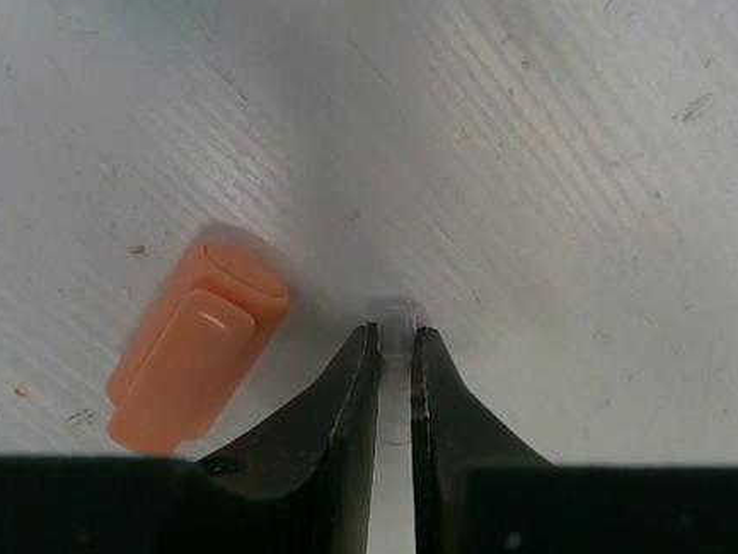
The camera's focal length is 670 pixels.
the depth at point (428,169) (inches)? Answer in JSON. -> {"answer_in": 5.3}
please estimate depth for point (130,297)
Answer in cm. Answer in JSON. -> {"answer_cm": 14.8}
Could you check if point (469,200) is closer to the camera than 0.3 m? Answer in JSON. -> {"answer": true}
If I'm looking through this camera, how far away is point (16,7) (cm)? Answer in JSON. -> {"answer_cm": 12.5}
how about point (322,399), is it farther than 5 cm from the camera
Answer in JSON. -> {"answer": true}
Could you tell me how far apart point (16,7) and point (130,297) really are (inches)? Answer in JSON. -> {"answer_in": 2.3}
